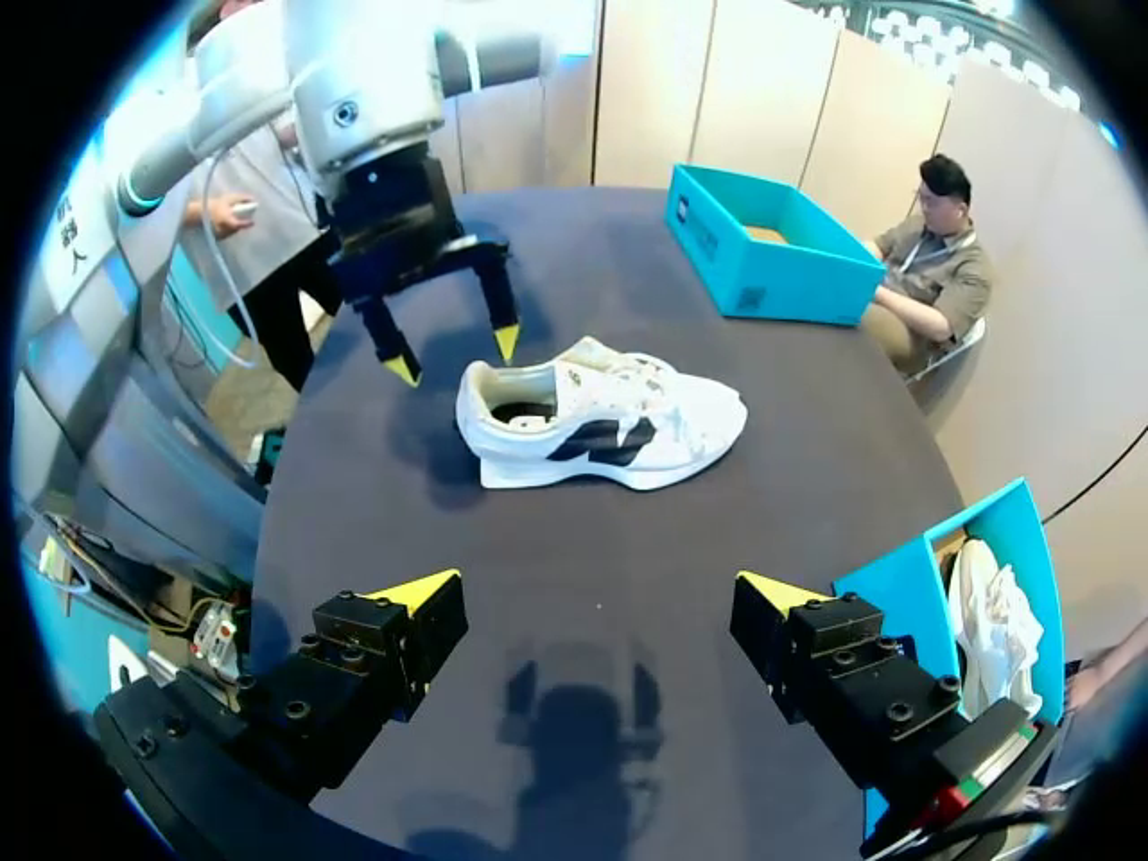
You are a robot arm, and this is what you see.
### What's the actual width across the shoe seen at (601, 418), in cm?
Around 13.1 cm across.

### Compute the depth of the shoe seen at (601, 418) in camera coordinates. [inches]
Looks like 12.6 in.

